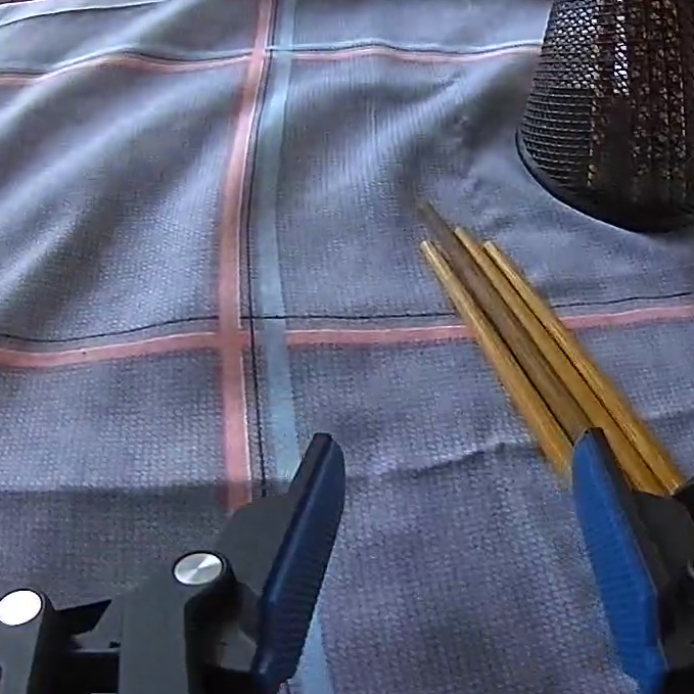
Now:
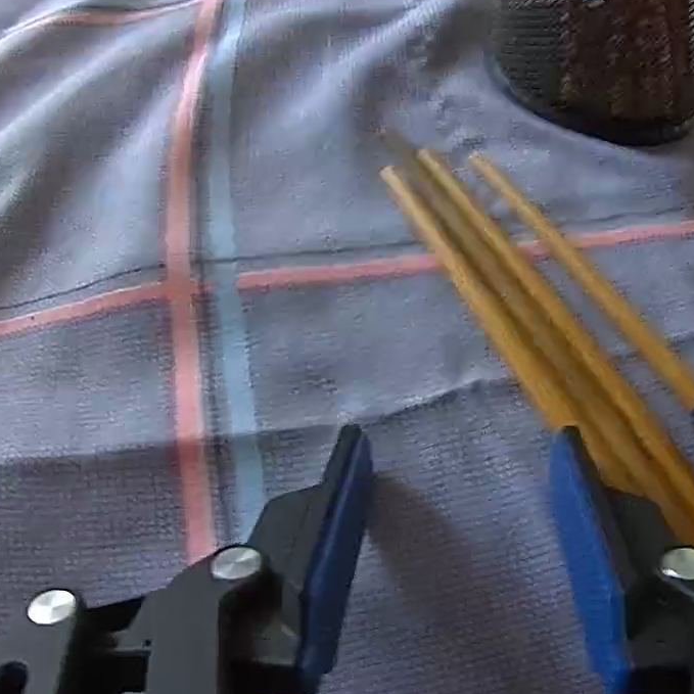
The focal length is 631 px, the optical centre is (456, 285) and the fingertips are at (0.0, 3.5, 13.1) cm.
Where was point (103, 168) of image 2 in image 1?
[155, 215]
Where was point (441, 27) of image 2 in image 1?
[476, 107]
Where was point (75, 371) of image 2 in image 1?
[126, 408]
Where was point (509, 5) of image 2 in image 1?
[542, 94]
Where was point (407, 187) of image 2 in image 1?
[442, 260]
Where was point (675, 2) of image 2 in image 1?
out of view
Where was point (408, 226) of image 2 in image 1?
[441, 297]
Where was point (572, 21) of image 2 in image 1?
[600, 114]
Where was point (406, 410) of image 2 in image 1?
[436, 466]
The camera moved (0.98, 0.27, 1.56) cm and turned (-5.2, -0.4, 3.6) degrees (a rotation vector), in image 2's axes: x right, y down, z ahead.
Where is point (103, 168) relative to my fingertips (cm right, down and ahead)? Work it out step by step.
Match in image 1: (155, 215)
Lens distortion: too large to triangulate
Depth ~ 16.4 cm
Right of the camera ~ -10.5 cm
Down from the camera ~ -3.5 cm
Offset = (right, down, depth) - fingertips = (-10.5, -3.5, 16.4) - (0.0, 3.5, 13.1) = (-10.5, -7.0, 3.3) cm
Between the fingers? no
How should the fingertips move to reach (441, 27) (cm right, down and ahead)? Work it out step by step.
Match in image 1: (476, 107)
Lens distortion: significant, but it mostly cancels in the depth
With the camera's turn undone = (476, 107) rotated by (5.2, 0.4, -3.6) degrees = (468, 42)
Shift in x = 468 - 441 = 27 px
Pixels from centre = 468 - 456 = 12 px
Depth = (focal length * move right - pixels from centre * move ahead) / shift = (631 * 0.98 - 12 * 1.56) / 27 = (618.38 - 18.72) / 27 = 599.66 / 27 = 22.2 cm
Right of the camera ~ -0.6 cm
Down from the camera ~ -9.7 cm
Offset = (right, down, depth) - fingertips = (-0.6, -9.7, 22.2) - (0.0, 3.5, 13.1) = (-0.6, -13.2, 9.1) cm
Between the fingers? no
